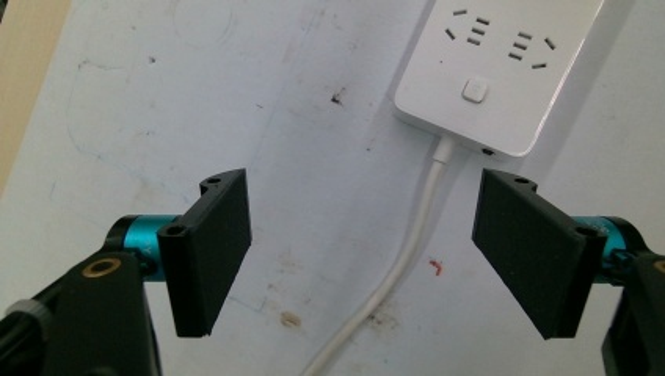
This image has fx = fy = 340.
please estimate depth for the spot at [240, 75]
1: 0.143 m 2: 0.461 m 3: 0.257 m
3
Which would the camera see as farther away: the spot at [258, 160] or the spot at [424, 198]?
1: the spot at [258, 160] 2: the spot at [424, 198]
1
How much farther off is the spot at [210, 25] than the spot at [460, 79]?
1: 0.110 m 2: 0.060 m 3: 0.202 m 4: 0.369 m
2
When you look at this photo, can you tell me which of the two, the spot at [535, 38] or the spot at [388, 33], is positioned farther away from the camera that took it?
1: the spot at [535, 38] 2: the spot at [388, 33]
2
